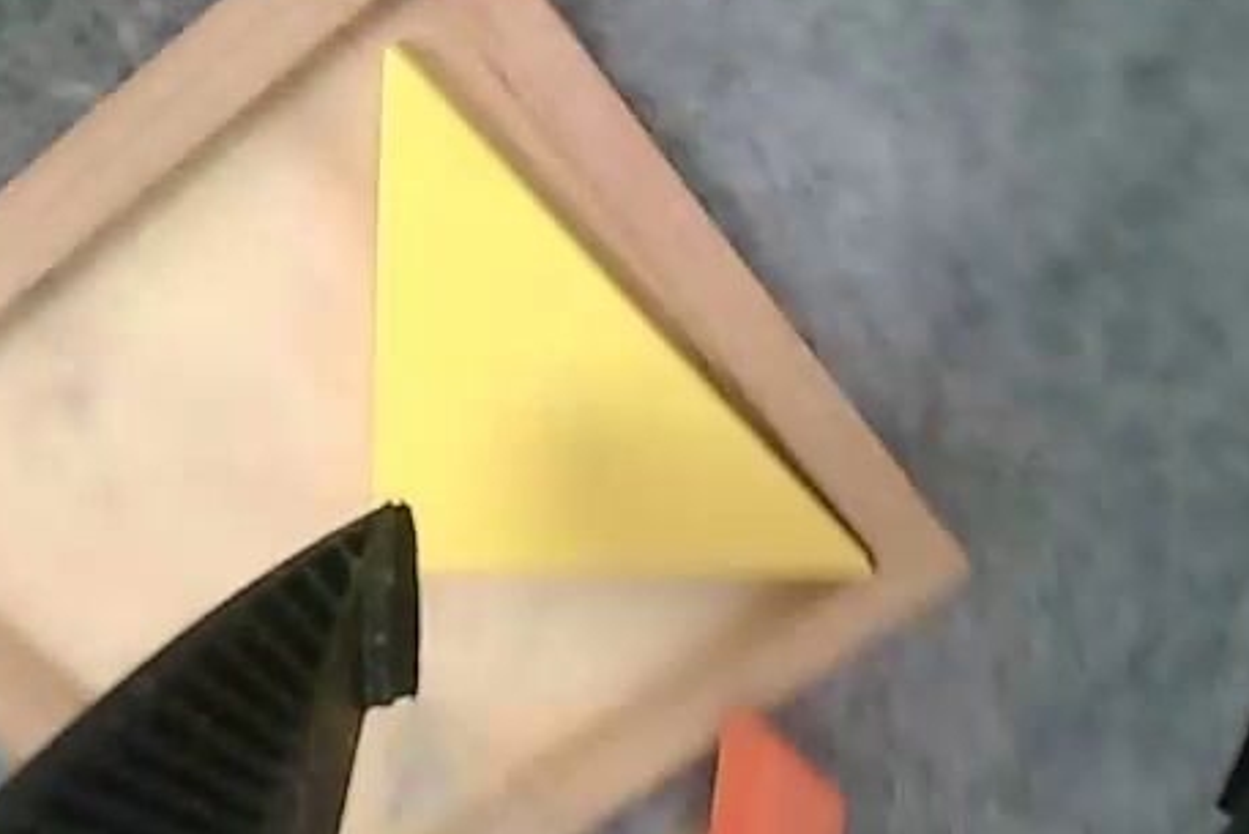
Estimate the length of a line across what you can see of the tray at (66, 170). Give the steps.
Actual size ~ 12.6 cm
Edges: (43, 153), (607, 811)
Size in the image = sqrt((607 - 43)**2 + (811 - 153)**2) = 867 px
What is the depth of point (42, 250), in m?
0.153
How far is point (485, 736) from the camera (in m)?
0.188
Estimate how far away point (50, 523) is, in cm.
16.9
